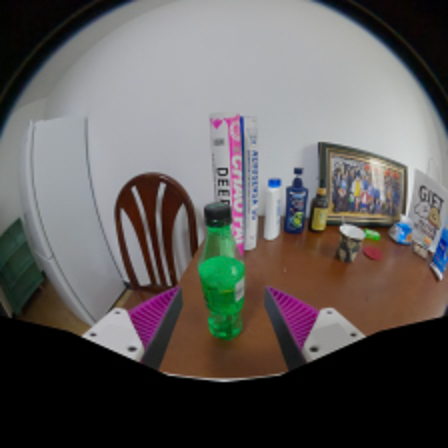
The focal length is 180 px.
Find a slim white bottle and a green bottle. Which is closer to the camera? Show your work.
Slim white bottle: pixel (273, 193), depth ≈ 53.3 cm
Green bottle: pixel (221, 267), depth ≈ 20.5 cm
Depths: 20.5 < 53.3
Answer: green bottle
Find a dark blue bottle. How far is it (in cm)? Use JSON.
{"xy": [297, 195], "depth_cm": 56.2}
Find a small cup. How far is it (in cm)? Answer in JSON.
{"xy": [345, 251], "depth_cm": 43.0}
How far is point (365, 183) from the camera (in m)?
0.584
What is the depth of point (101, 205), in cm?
99.7
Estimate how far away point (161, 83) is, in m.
0.617
